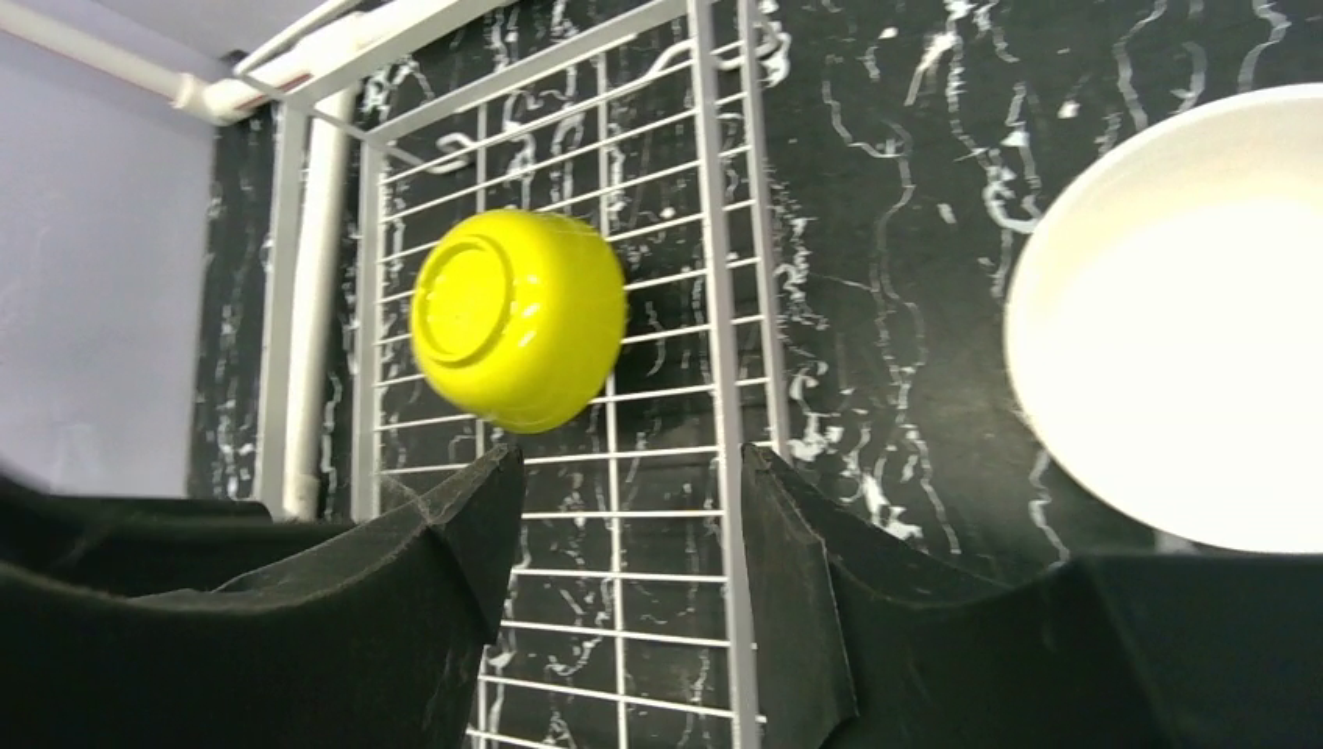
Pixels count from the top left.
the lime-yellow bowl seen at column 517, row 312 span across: 10 cm
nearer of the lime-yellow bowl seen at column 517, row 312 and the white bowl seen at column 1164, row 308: the white bowl
